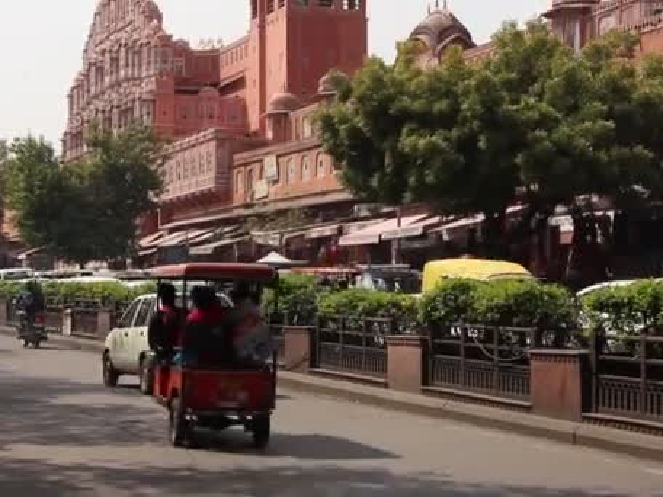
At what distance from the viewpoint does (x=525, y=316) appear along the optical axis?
17094mm

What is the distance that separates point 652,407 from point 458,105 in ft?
67.9

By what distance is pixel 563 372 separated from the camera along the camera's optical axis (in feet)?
51.5

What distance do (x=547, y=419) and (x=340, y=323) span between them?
23.7 feet

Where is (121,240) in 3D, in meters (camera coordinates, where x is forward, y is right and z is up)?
(60.08, -9.15, 0.35)

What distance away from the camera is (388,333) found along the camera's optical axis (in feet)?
68.0

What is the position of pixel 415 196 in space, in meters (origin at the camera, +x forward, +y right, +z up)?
(34.72, 2.10, 1.30)

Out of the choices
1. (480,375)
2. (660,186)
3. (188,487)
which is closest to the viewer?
(188,487)

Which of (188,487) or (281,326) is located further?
(281,326)

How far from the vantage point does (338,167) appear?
38787 mm

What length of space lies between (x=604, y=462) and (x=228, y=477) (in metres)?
3.83

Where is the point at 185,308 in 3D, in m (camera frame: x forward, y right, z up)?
(15.64, -1.66, -0.68)

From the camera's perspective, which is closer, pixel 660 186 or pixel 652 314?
pixel 652 314

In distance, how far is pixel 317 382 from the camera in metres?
22.2

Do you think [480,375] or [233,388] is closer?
[233,388]

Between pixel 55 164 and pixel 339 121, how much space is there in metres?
25.2

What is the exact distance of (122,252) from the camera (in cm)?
6061

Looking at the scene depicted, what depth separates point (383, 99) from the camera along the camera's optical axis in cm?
3543

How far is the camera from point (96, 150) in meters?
60.2

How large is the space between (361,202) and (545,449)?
32.2 metres

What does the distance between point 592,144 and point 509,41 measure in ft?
13.2

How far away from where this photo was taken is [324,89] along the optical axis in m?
57.6

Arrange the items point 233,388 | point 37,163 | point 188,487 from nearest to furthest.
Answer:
point 188,487, point 233,388, point 37,163
